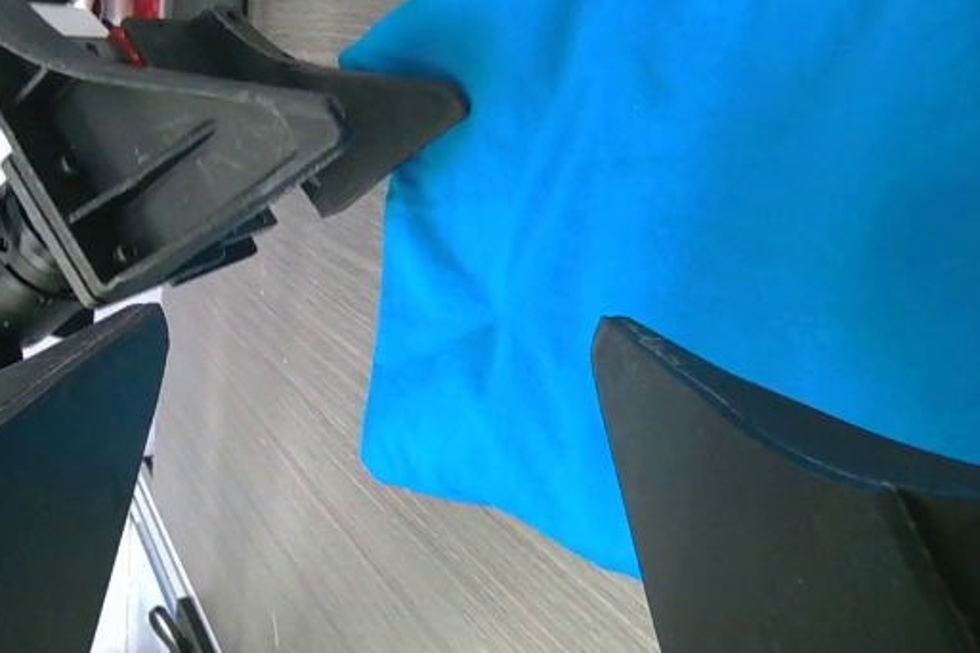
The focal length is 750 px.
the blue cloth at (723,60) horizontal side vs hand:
right
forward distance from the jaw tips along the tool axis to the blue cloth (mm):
70
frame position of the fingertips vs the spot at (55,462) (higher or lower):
higher
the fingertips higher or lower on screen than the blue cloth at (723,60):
lower
